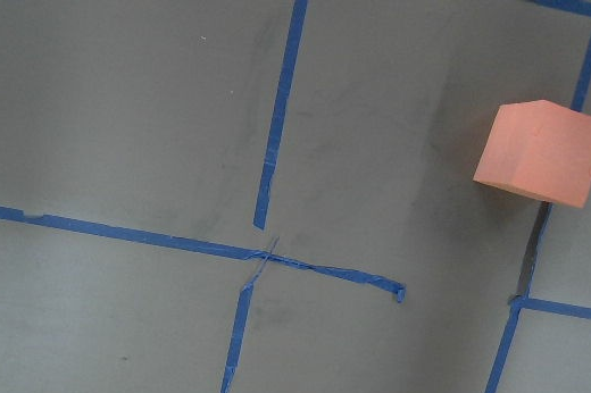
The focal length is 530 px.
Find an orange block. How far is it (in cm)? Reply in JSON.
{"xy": [544, 148], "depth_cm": 37.6}
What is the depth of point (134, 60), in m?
0.403
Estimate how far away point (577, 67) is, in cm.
42.1
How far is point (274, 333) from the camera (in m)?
0.459
